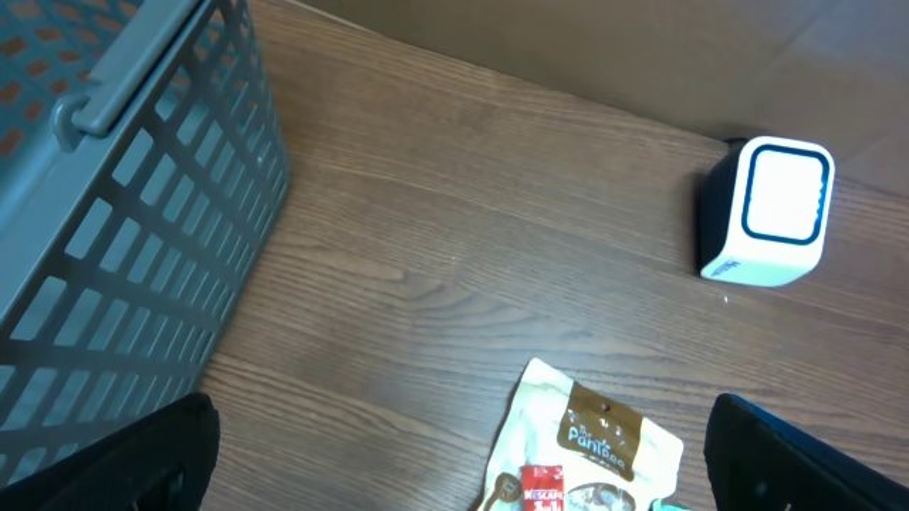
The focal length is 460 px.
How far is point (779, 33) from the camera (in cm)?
38.6
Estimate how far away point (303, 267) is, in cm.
43.1
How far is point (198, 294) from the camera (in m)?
0.31
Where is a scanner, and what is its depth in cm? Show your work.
Pixel: (774, 210)
Edges: (754, 286), (770, 136)
Span in the image = √((770 − 754)² + (286 − 136)²) = 151 px
Real span ≈ 14.1 cm
Depth = focal length × real span / span in the image = 460 × 14.1 / 151 = 43.0 cm
